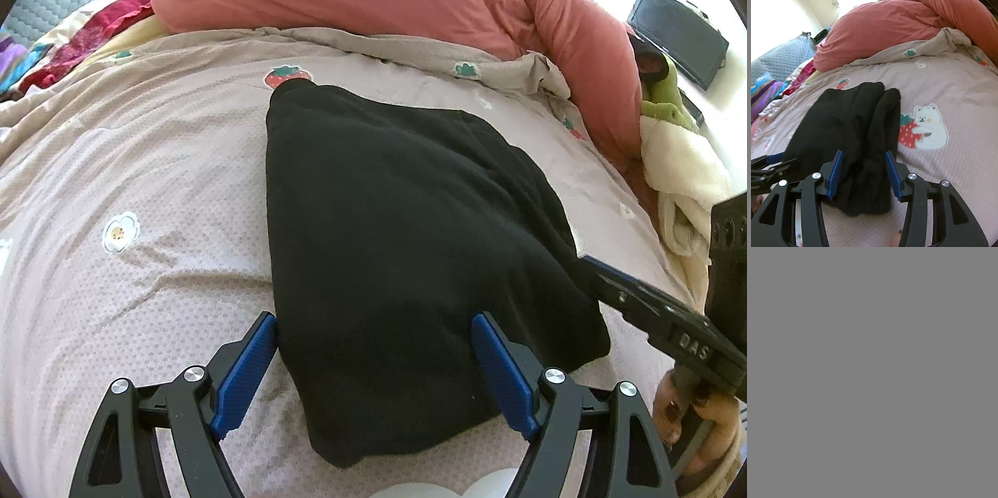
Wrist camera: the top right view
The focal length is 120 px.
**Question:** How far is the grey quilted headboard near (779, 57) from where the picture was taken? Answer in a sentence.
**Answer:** The camera sees the grey quilted headboard near (779, 57) at a depth of 86.8 centimetres.

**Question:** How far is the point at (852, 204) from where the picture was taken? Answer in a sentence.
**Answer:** The camera sees the point at (852, 204) at a depth of 10.6 centimetres.

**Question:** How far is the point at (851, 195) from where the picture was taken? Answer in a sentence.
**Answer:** The camera sees the point at (851, 195) at a depth of 11.0 centimetres.

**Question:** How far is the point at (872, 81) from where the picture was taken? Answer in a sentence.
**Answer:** The camera sees the point at (872, 81) at a depth of 31.9 centimetres.

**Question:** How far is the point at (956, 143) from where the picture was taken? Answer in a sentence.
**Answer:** The camera sees the point at (956, 143) at a depth of 12.9 centimetres.

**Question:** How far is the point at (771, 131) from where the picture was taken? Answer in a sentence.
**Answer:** The camera sees the point at (771, 131) at a depth of 40.9 centimetres.

